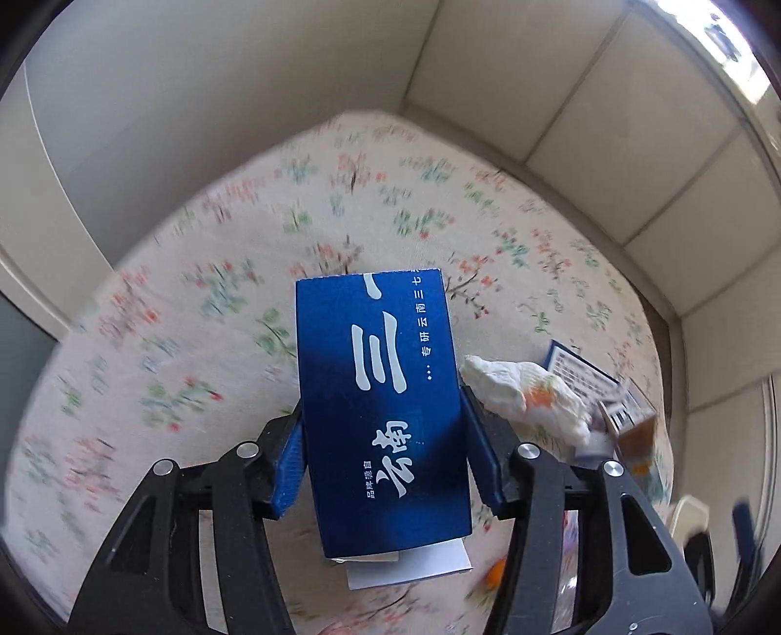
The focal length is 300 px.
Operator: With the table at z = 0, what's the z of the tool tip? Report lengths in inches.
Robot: 1.6 in
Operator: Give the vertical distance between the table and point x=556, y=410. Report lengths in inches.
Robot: 1.3 in
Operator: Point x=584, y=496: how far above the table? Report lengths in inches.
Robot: 4.4 in
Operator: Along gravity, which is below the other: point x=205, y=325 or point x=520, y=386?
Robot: point x=205, y=325
